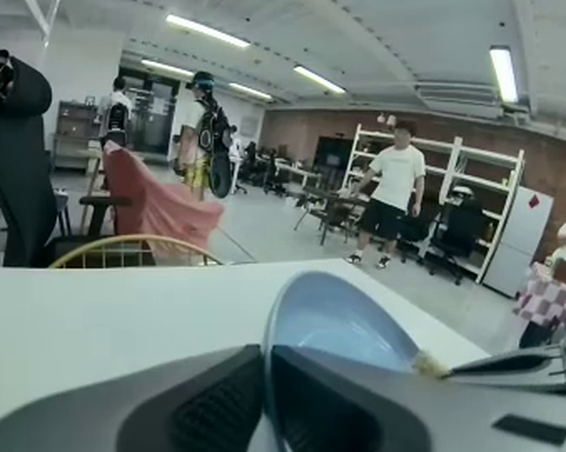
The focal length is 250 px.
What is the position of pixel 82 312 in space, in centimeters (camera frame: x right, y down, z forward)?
(-23.4, 10.3, 23.7)

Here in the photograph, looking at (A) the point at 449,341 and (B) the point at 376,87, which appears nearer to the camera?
(A) the point at 449,341

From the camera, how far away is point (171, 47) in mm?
4313

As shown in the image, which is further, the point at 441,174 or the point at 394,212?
the point at 441,174

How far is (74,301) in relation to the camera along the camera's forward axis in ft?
0.809

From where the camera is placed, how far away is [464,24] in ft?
6.401

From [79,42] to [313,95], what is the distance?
16.384ft

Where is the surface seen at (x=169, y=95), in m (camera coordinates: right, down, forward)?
(-2.535, -2.961, 5.003)

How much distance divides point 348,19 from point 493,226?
11.407 ft

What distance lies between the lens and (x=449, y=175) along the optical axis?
3.561 metres

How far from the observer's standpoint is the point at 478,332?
1967mm

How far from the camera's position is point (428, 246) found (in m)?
3.780

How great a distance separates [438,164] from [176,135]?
5500mm

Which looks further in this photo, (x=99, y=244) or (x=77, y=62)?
(x=77, y=62)

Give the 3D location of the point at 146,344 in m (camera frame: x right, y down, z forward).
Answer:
(-0.146, 0.128, 0.234)

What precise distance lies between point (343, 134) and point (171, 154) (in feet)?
13.087

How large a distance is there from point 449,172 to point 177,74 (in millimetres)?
5778

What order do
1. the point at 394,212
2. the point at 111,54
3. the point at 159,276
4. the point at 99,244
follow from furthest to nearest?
the point at 111,54 → the point at 394,212 → the point at 99,244 → the point at 159,276

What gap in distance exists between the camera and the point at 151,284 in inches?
12.96

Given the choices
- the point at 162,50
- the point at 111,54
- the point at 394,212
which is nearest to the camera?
the point at 394,212

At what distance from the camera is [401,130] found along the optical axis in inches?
97.90

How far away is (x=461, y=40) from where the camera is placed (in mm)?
2266

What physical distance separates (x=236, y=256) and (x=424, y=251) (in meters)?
3.117
